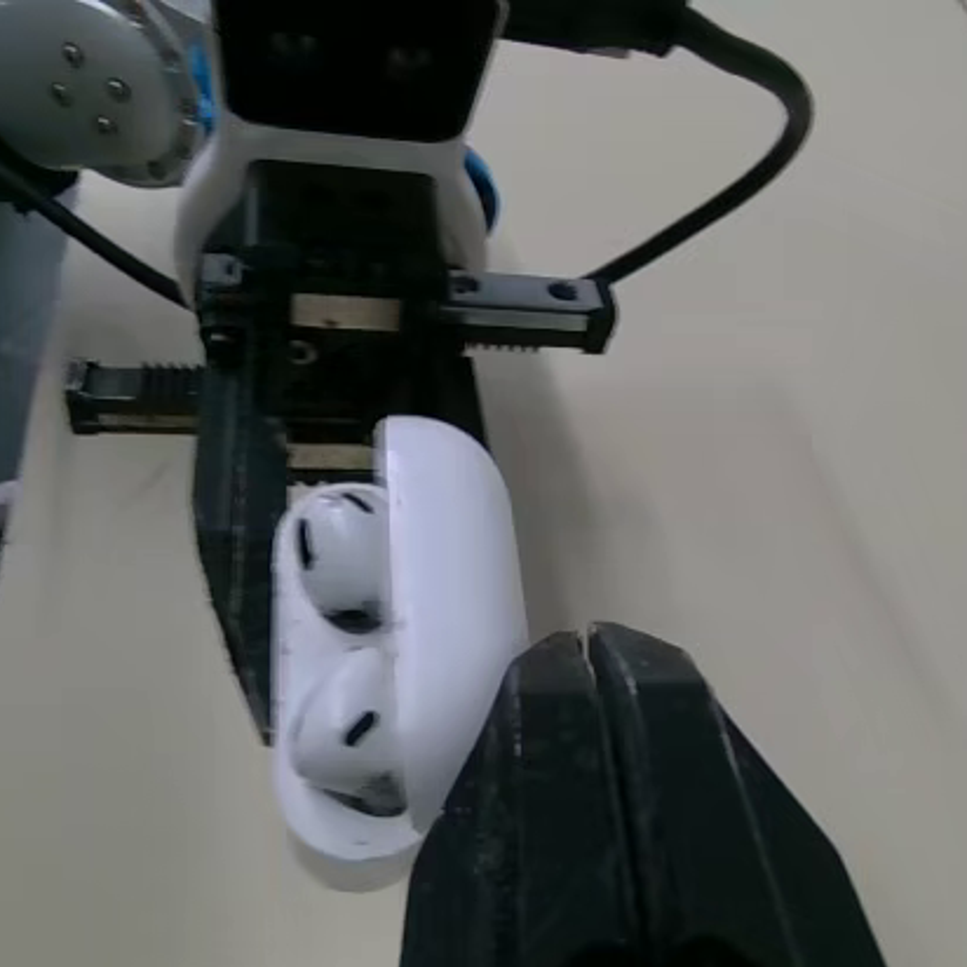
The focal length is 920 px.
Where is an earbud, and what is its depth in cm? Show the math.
Location: (341, 738)
Opposite edges: (338, 660), (349, 800)
Size in pixels = √((349 − 338)² + (800 − 660)²) = 140 px
True size ≈ 1.4 cm
Depth = focal length × true size / size in pixels = 920 × 1.4 / 140 = 9.2 cm
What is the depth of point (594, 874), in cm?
6.1
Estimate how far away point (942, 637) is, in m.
0.24
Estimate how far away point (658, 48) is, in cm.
15.5
